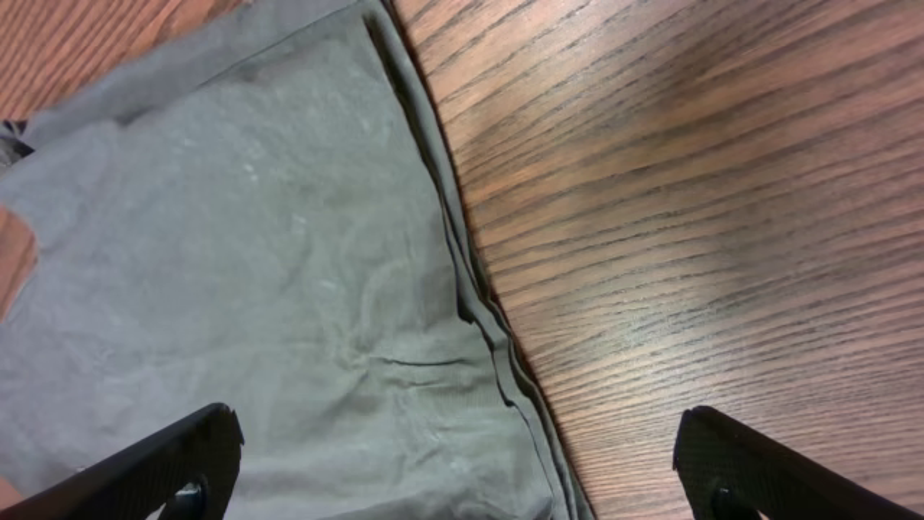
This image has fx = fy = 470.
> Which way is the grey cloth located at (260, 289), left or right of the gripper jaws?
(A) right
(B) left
B
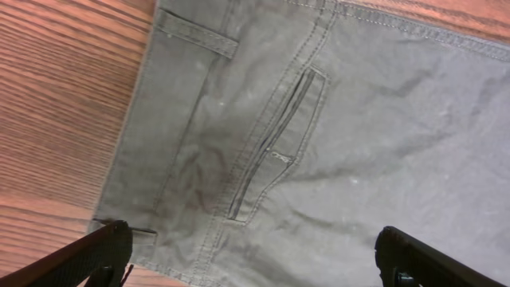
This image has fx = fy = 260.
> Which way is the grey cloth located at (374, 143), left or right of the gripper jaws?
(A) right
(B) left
A
